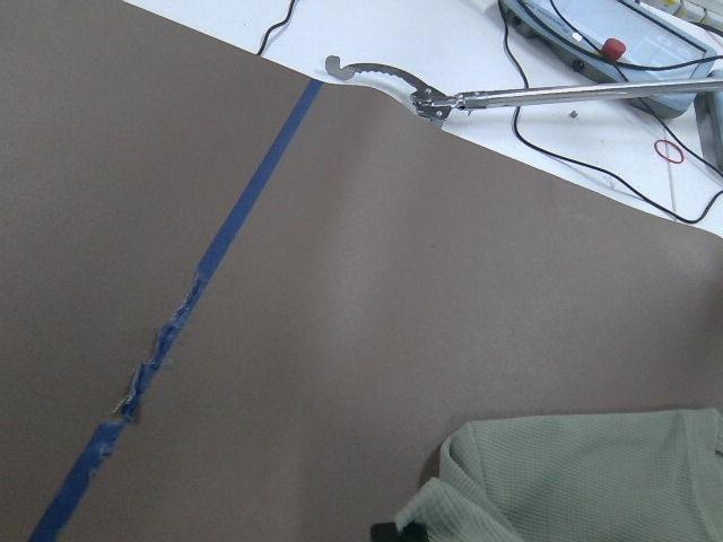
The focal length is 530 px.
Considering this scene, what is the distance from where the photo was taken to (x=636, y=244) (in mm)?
396

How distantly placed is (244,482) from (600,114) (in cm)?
65.7

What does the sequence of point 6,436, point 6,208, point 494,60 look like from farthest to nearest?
point 494,60 → point 6,208 → point 6,436

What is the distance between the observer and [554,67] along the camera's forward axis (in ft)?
2.386

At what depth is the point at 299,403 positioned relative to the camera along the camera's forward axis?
0.264 meters

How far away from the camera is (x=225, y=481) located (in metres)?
0.236

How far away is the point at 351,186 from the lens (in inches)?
14.01

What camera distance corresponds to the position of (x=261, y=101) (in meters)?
0.380

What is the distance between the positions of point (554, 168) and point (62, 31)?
495 millimetres

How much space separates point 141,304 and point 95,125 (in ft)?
0.440

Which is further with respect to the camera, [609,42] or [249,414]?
[609,42]

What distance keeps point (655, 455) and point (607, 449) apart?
0.104 feet

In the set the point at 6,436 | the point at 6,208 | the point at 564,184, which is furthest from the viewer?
the point at 564,184

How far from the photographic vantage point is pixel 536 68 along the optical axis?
0.716 m

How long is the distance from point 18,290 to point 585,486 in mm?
307

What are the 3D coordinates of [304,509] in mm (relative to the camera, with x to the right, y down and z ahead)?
(-26, 107, 237)

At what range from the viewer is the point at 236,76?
0.388 metres

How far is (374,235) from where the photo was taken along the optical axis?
337 millimetres

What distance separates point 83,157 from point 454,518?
0.932 feet

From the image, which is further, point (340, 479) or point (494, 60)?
point (494, 60)

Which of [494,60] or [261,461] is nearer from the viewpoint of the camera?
[261,461]

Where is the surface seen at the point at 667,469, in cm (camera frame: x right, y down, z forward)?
(17.3, 11.1, 29.6)

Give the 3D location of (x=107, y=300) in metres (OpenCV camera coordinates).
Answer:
(-0.130, 0.014, 0.269)
